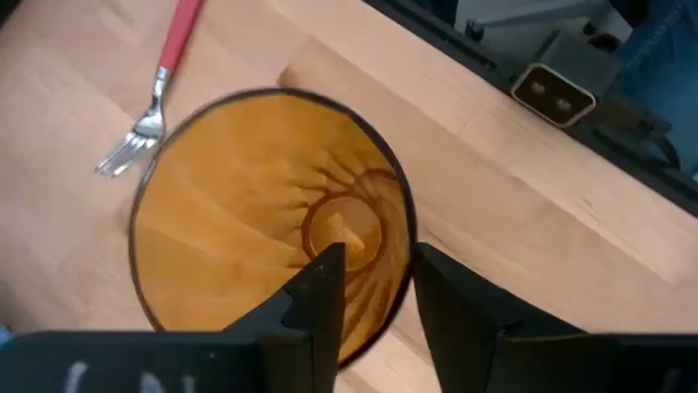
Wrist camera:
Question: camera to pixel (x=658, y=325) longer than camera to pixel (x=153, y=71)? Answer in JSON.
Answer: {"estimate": false}

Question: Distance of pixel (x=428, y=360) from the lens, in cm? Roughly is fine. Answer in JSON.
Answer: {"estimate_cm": 23}

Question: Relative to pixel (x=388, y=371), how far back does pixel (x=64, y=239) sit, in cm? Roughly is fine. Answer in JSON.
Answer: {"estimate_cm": 4}

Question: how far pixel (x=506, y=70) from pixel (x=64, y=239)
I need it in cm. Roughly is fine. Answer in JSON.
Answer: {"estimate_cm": 36}

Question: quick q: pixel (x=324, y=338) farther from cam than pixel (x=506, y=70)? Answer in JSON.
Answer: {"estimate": false}

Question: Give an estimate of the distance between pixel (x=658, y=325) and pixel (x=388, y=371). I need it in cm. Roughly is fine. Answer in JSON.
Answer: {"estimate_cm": 17}

